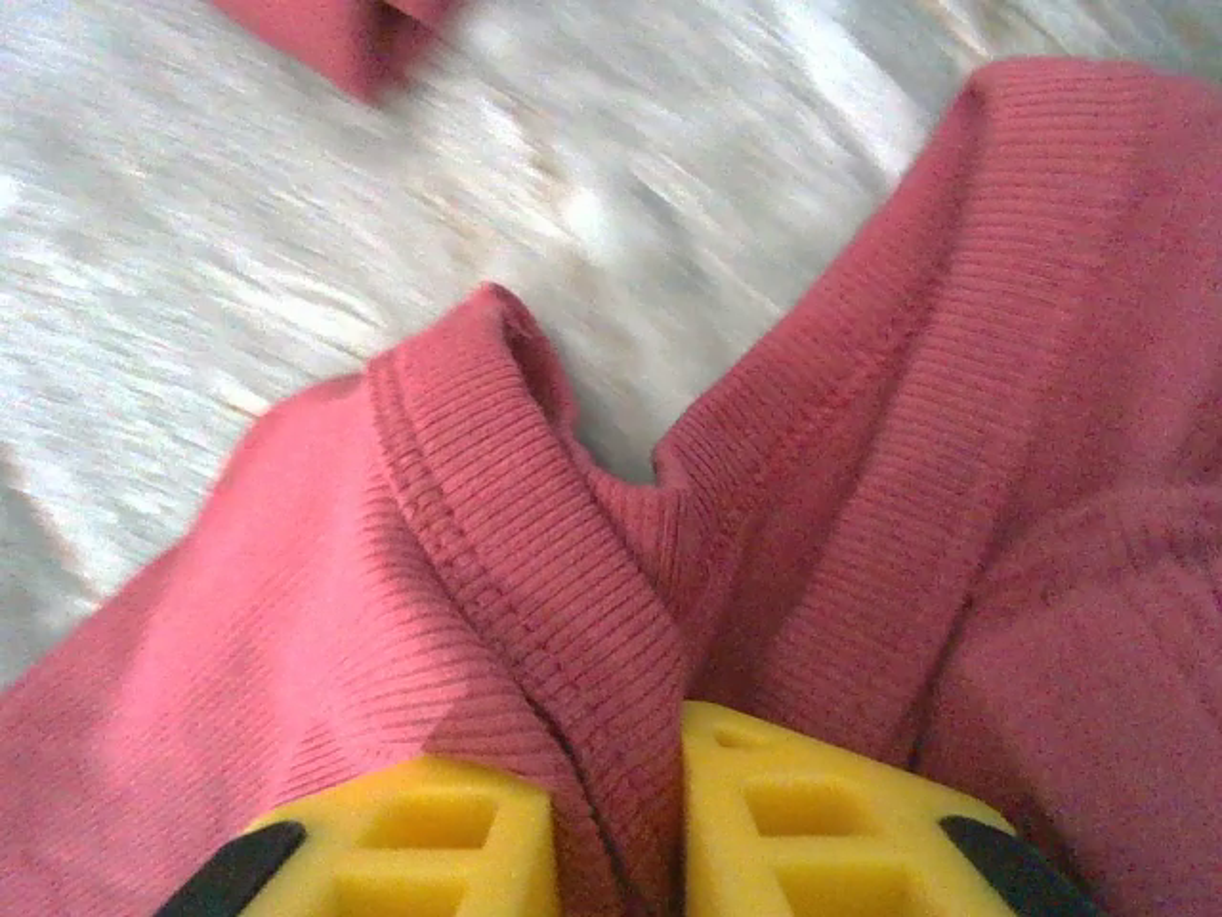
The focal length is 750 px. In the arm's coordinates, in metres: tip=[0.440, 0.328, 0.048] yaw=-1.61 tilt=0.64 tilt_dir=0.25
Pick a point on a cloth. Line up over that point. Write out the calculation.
Cloth: pixel (923, 543)
Where the gripper would land: (622, 741)
Error right in the picture ≈ 0.039 m
Error up in the picture ≈ 0.024 m
Picture right, in the arm's axes = (cos(yaw), sin(yaw)) = (cos(-1.61), sin(-1.61)) = (-0.039, -0.999)
Picture up, in the arm's axes = (-sin(yaw), cos(yaw)) = (0.999, -0.039)
Move = error right · picture right + error up · picture up = 0.039 · (-0.039, -0.999) + 0.024 · (0.999, -0.039) = (0.022, -0.040) m
Goal = tip + move = (0.440, 0.328) + (0.022, -0.040) = (0.462, 0.288) m
Length of the move = √(0.022² + (-0.040)²) = 0.046 m
Lined up before the move (within 0.02 m)? 0.046 ≥ 0.02, so no
